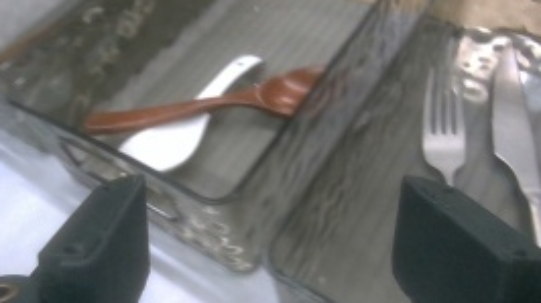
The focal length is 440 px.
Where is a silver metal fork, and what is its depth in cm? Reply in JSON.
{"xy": [442, 100], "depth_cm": 28.6}
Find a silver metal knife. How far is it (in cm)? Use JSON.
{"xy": [511, 125], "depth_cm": 26.4}
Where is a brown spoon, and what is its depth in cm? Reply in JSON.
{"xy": [275, 96], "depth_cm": 28.6}
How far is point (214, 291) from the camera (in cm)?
23.8
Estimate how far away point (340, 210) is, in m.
0.231
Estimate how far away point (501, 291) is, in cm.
6.9
